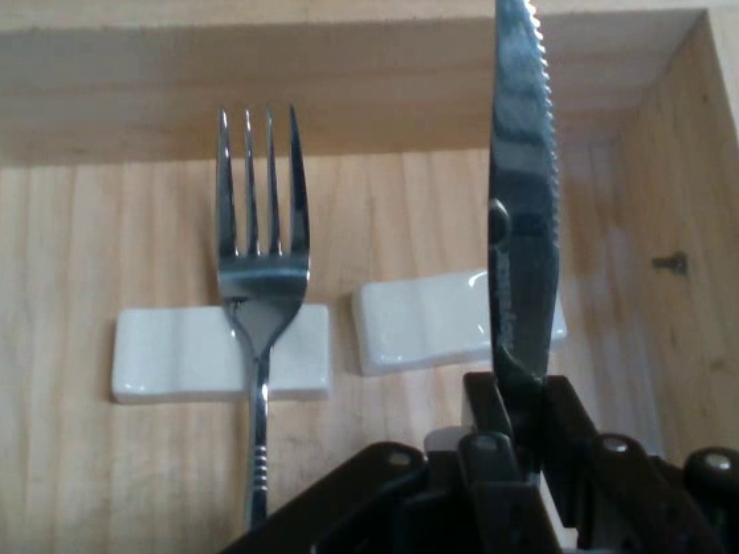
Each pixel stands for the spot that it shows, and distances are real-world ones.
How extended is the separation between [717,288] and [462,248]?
9.5 cm

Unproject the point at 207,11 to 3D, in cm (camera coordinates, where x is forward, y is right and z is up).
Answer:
(24.4, -4.9, 8.0)

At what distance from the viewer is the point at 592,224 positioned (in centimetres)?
31.3

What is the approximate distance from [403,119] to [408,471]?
7.45 inches

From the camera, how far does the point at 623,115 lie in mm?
302

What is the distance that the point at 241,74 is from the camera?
0.267 metres

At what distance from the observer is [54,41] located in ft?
0.809

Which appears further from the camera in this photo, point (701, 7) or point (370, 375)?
point (370, 375)

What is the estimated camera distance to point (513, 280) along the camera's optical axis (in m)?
0.168

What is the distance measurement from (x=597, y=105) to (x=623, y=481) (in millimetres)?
202

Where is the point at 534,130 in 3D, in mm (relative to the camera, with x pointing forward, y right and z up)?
(159, 32, 29)

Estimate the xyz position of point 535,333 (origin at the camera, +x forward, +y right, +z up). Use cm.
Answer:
(17.0, 3.5, -1.2)

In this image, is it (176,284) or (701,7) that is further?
(176,284)

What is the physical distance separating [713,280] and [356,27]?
0.135 m

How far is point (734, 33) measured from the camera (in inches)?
9.67

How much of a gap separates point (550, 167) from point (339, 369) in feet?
0.487

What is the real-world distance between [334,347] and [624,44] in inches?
5.62

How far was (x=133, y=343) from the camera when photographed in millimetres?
276

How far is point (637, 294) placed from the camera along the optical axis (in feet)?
0.989

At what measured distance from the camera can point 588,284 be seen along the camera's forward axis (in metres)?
0.306
